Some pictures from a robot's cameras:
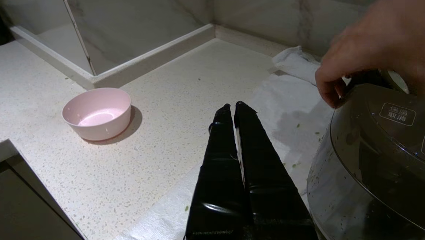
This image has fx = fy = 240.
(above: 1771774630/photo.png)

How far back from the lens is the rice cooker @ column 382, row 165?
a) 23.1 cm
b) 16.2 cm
b
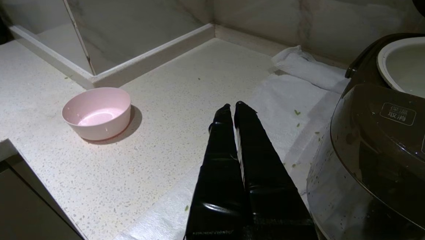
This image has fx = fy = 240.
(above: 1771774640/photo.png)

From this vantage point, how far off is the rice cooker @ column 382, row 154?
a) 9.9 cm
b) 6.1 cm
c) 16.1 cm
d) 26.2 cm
c
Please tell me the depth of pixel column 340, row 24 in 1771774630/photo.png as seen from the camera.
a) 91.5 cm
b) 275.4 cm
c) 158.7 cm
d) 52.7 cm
d
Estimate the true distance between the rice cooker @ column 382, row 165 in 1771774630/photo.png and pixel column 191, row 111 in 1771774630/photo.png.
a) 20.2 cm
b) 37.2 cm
b
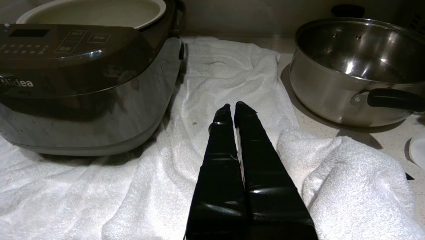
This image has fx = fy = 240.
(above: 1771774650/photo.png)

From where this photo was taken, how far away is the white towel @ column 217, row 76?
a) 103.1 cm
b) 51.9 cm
b
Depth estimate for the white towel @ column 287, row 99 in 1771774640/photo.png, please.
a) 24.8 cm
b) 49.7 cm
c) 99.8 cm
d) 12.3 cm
b
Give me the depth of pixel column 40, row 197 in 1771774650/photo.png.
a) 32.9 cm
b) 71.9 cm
a
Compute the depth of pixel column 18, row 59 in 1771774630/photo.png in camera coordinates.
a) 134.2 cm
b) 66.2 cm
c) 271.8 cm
b
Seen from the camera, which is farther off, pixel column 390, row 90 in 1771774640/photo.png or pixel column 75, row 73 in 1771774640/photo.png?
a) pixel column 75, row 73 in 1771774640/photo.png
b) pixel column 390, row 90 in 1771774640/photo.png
a
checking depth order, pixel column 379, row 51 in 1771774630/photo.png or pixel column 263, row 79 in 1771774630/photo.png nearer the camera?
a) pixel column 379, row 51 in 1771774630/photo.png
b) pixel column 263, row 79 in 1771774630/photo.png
a
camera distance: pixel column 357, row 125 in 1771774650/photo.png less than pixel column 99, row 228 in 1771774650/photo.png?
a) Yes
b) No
b
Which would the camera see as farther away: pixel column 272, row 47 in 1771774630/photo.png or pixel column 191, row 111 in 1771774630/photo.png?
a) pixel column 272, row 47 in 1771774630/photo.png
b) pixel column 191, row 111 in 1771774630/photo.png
a
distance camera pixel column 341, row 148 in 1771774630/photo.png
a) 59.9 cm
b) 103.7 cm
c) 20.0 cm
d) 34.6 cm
c
